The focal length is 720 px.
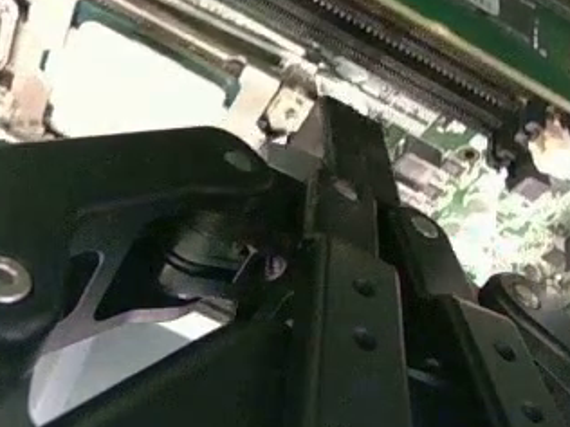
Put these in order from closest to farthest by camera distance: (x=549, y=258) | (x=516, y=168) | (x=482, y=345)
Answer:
(x=482, y=345) < (x=516, y=168) < (x=549, y=258)

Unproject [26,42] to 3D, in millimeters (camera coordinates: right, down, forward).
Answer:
(-66, -43, 179)

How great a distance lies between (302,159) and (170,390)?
0.066 metres

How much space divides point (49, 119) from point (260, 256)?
0.108 meters

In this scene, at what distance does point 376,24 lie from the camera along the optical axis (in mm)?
155

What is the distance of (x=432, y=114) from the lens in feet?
0.573

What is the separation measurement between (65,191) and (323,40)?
0.090 meters

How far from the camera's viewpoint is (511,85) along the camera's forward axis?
15.5 cm

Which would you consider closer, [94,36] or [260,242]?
[260,242]

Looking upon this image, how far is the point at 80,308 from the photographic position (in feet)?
0.312

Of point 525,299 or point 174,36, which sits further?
point 174,36

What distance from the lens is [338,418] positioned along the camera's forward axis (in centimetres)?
6.9

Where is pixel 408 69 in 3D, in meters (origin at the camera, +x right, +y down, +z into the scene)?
(0.028, -0.033, 0.160)

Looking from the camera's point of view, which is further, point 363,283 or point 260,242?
point 260,242

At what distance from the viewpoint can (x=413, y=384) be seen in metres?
0.093

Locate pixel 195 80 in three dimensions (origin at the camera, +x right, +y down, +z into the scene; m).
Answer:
(-0.022, -0.033, 0.173)

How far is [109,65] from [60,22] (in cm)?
1.5

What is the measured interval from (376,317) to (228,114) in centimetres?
10.3

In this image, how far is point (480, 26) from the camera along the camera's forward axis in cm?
12.4

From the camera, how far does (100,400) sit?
0.070 m

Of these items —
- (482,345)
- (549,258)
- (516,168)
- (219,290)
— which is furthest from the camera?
(549,258)

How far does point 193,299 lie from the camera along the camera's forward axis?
0.361 ft

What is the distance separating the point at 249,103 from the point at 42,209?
0.098 m
